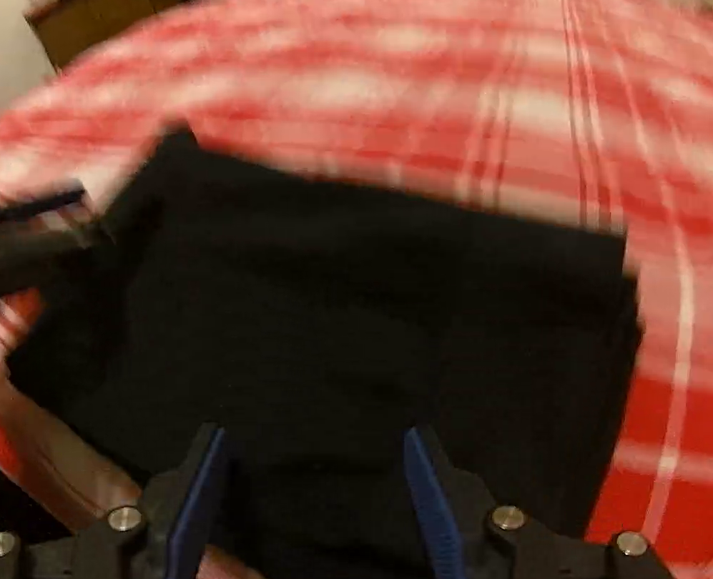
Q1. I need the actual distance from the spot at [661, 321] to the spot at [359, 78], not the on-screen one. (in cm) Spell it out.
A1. Thirty-one centimetres

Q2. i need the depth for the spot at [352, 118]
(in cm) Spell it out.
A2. Thirty centimetres

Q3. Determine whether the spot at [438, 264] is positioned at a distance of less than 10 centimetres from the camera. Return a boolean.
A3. False

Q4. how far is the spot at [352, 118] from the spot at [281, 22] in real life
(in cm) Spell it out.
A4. Thirty-nine centimetres

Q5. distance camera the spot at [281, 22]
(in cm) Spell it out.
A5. Fifty-six centimetres

